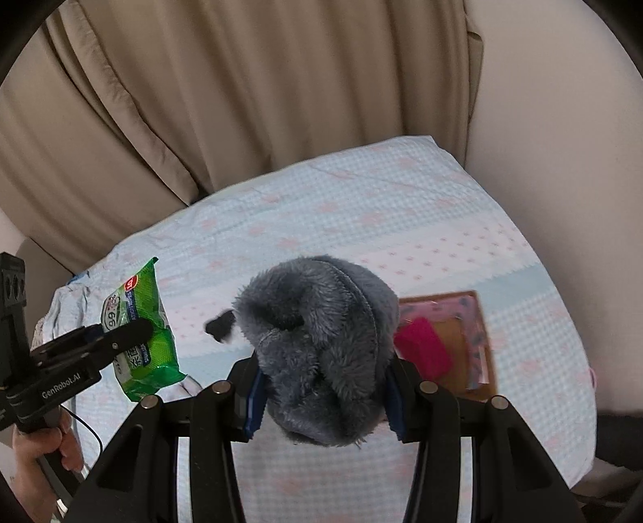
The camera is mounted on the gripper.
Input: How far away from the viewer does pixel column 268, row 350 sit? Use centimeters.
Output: ~9.3 centimeters
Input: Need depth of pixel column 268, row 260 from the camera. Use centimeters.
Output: ~57.3 centimeters
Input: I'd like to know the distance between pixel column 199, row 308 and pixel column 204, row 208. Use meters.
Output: ~0.329 meters
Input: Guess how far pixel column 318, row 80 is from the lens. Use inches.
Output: ~24.8 inches
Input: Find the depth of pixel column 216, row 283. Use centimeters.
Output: ~56.8 centimeters
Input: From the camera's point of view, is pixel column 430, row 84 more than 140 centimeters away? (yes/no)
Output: no
